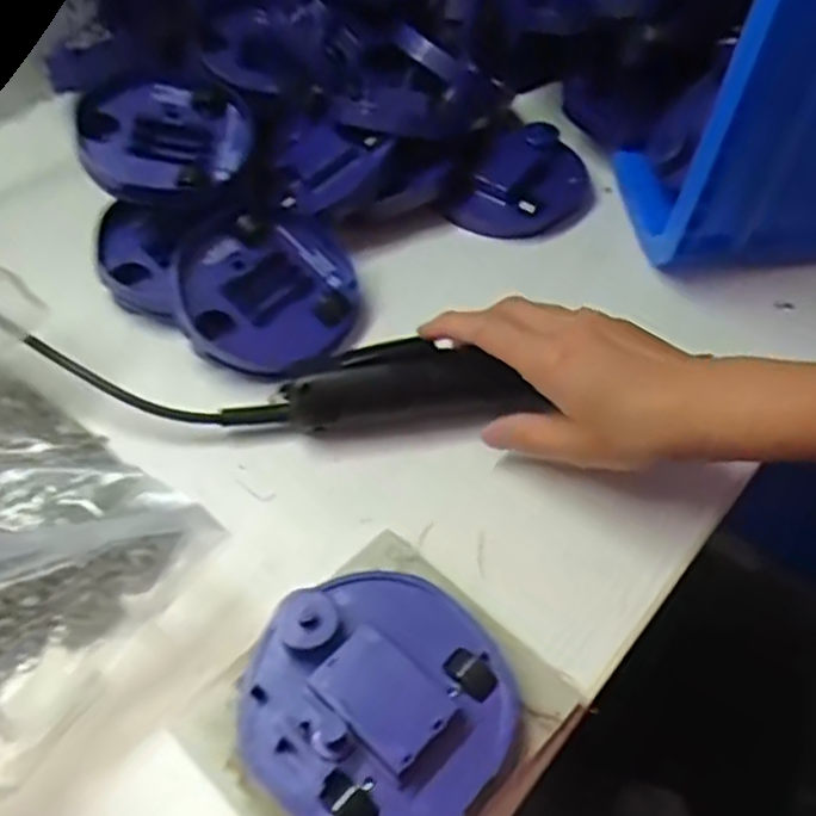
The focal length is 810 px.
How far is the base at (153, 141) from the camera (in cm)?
52.2
